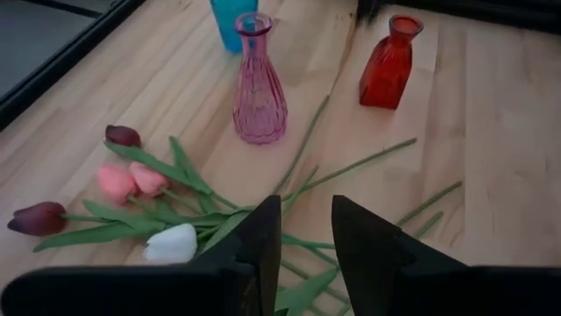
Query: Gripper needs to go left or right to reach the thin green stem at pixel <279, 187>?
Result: Left, as far as I can tell.
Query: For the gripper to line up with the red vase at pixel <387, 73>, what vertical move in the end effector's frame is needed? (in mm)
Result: Jog 38mm up.
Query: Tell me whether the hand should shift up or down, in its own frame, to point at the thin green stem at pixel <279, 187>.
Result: For pointing at the thin green stem at pixel <279, 187>, the required vertical shift in the tool frame is down.
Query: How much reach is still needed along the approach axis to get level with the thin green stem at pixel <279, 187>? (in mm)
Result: 201mm in the pointing direction.
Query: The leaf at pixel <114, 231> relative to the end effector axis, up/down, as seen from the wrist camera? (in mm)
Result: Offset is 115mm down.
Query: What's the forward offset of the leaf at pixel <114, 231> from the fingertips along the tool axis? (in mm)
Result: Close to 155mm.
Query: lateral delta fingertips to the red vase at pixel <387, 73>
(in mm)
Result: 118mm to the right to line up with the red vase at pixel <387, 73>.
